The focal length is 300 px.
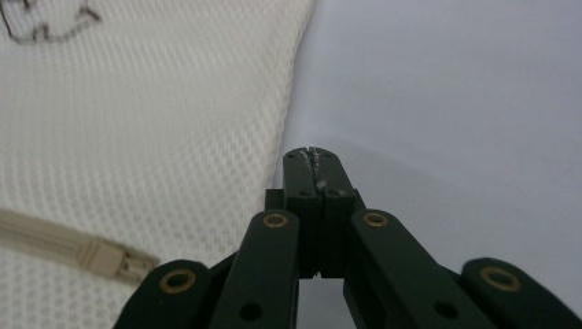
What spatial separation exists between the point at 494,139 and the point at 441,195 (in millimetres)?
44

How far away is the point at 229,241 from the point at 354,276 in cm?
8.7

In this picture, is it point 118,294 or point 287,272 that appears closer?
point 287,272

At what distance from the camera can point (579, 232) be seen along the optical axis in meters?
0.14

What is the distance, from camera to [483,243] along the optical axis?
0.14 metres

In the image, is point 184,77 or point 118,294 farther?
point 184,77

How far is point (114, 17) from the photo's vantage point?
20.4cm

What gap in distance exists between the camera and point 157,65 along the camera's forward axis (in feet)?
0.62

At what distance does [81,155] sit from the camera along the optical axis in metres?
0.17

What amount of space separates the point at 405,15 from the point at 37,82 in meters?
0.24

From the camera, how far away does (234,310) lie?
0.05m

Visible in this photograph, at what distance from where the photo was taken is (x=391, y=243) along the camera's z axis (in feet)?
0.21

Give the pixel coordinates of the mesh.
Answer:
[137,124]

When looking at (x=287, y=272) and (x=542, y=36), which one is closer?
(x=287, y=272)

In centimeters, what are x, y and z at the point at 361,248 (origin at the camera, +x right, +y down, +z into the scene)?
(1.6, 1.9, 6.5)

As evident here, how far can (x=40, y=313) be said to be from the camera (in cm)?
13.9

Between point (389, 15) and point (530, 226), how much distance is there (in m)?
0.15

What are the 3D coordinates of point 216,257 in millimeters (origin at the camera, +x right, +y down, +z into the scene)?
(-36, 45, 145)
